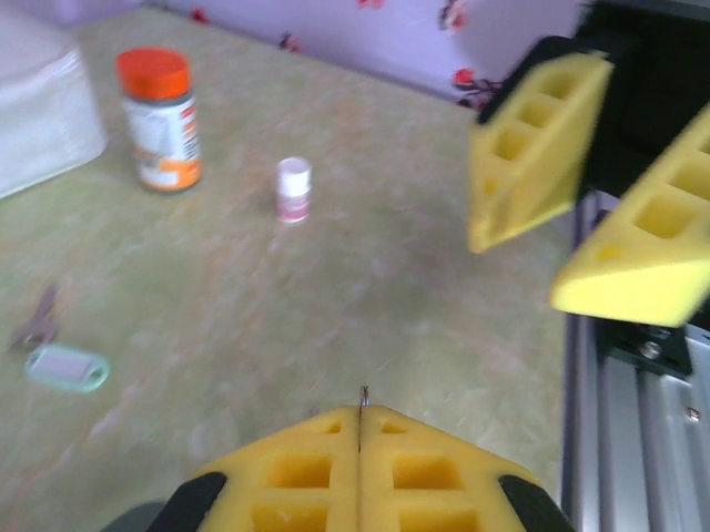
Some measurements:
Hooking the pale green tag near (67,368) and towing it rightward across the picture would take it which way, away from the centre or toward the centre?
toward the centre
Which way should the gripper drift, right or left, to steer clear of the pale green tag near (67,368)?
right
